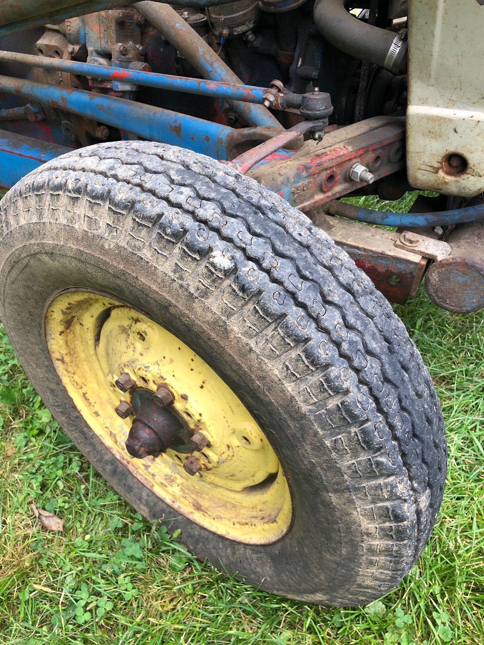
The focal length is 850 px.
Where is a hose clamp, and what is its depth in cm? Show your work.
Pixel: (395, 49)
Edges: (386, 69), (405, 29)
Size in the image = sqrt((405 - 386)**2 + (69 - 29)**2) = 44 px
Actual size ~ 5.8 cm
Depth = focal length * actual size / size in the image = 850 * 5.8 / 44 = 112.0 cm
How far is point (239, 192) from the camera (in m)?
0.948
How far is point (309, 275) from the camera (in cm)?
91.8
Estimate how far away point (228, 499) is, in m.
1.190
